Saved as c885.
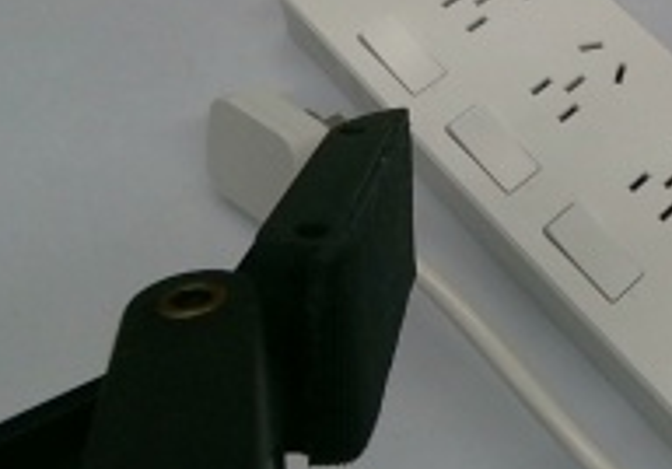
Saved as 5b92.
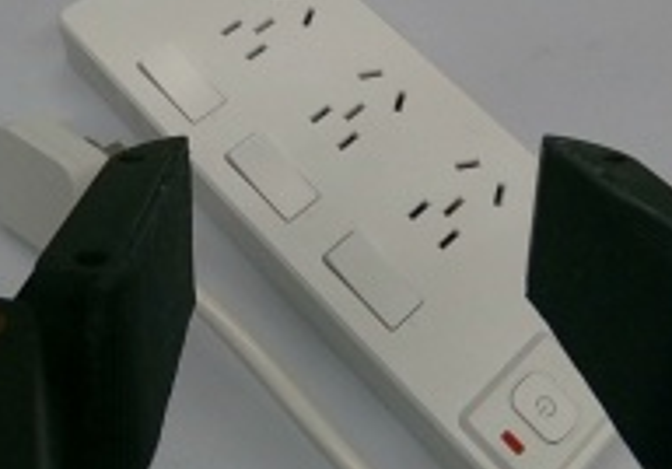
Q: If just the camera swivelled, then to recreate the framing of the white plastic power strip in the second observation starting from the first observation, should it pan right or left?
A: Right.
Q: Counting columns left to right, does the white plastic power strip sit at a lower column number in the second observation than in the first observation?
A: Yes.
